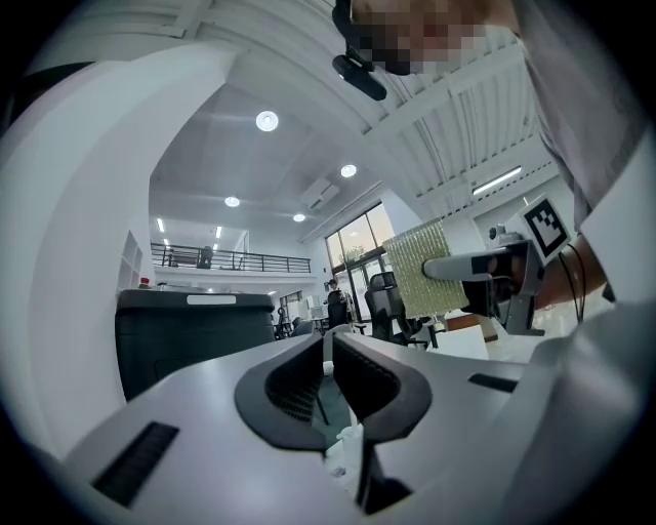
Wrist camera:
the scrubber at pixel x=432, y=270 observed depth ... 166 mm
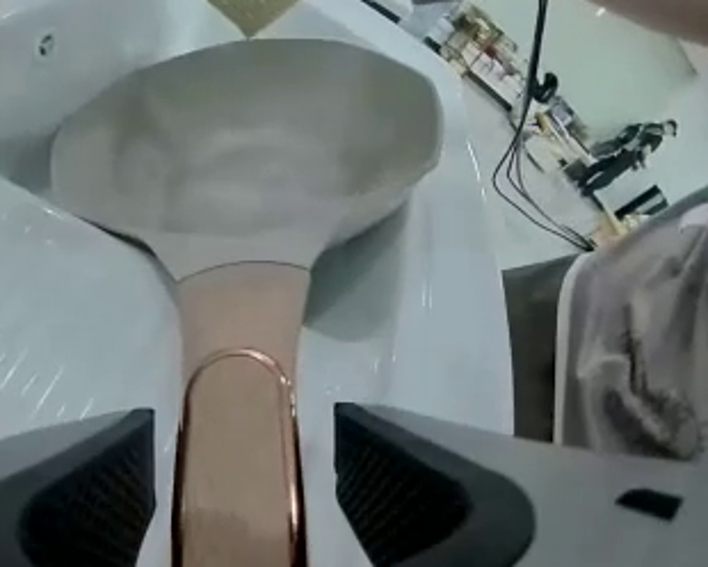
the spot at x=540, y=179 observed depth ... 3274 mm
